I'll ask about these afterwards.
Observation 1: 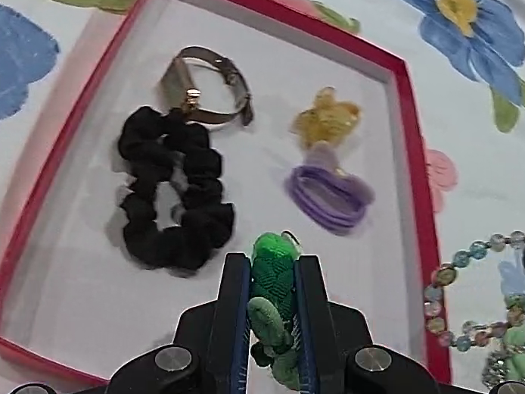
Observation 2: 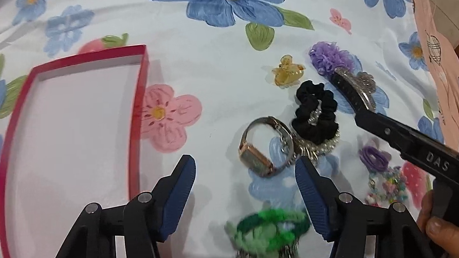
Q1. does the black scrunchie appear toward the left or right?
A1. Right

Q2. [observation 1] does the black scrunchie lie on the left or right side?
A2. Left

